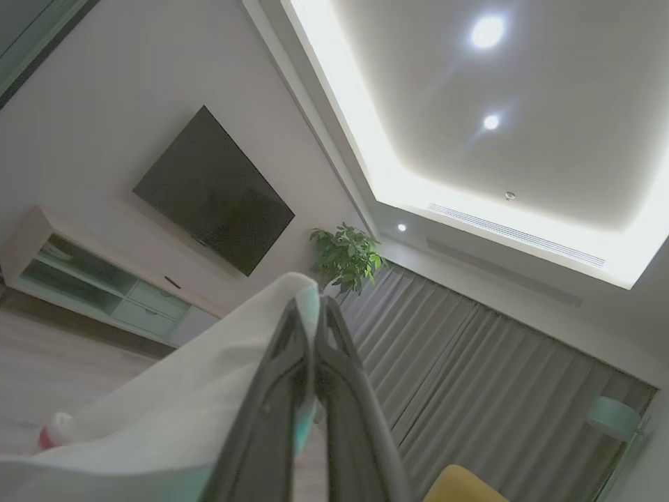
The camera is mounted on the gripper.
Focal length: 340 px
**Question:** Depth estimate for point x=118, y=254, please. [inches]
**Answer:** 81.7 inches

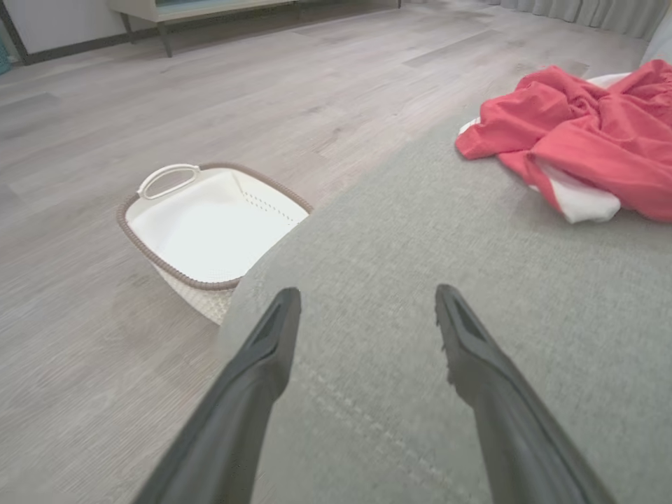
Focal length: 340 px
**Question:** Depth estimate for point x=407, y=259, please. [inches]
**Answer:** 8.3 inches

